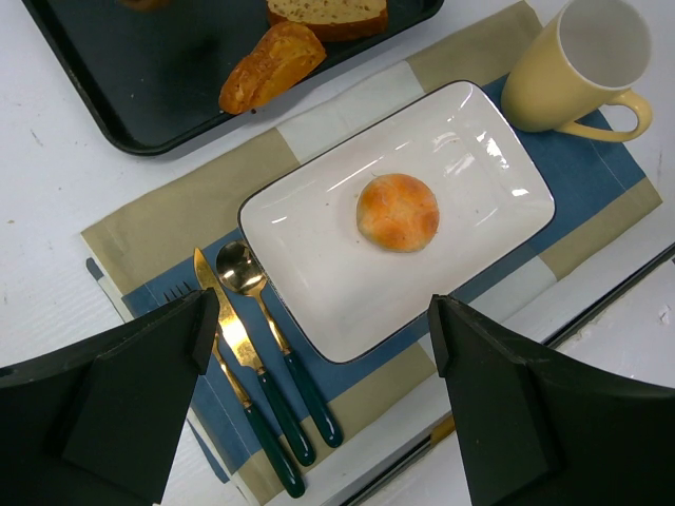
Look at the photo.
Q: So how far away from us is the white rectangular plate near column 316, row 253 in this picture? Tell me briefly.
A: Roughly 0.347 m from the viewpoint.
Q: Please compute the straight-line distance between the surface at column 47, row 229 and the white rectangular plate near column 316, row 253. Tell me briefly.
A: Roughly 0.216 m in a straight line.
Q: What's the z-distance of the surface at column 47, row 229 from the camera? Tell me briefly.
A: Maybe 0.327 m.
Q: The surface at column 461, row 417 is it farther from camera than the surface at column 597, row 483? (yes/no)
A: Yes
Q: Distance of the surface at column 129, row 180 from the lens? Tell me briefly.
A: Roughly 0.342 m from the viewpoint.
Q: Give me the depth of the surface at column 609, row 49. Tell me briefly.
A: It's roughly 0.337 m from the lens.
